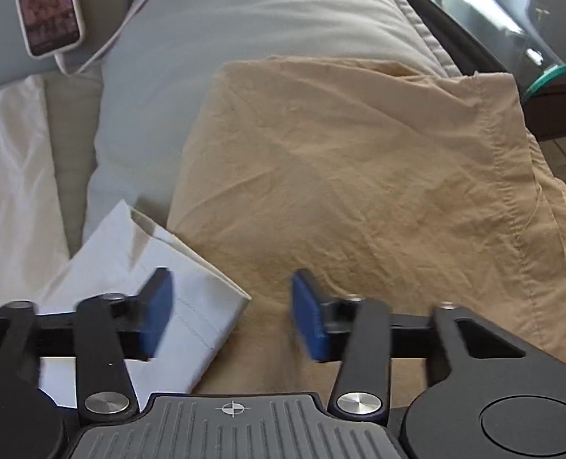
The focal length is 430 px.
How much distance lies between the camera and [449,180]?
187mm

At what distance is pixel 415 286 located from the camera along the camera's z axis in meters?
0.162

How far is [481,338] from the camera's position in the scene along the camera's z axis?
0.084 metres

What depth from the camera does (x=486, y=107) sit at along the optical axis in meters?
0.200

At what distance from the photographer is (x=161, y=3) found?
406 mm

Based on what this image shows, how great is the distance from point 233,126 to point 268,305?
10.5 centimetres

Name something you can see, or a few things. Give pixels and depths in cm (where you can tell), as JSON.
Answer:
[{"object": "tan pillow", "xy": [371, 177], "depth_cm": 19.3}, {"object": "sleeve", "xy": [198, 299]}]

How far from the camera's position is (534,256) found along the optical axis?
0.159 metres

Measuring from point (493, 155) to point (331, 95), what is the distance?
91mm

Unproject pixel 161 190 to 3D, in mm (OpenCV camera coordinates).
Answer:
(-77, -24, 265)

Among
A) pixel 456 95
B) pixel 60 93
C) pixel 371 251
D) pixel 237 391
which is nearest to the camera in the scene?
pixel 237 391

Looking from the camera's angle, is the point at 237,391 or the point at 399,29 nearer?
the point at 237,391

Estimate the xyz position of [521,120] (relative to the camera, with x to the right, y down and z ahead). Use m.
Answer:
(0.124, -0.052, 0.191)

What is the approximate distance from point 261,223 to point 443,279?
0.267 feet

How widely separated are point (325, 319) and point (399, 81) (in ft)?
0.535

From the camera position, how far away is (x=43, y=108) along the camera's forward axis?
0.395 meters

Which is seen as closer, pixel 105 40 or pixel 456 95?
pixel 456 95

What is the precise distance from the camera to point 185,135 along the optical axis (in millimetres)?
279
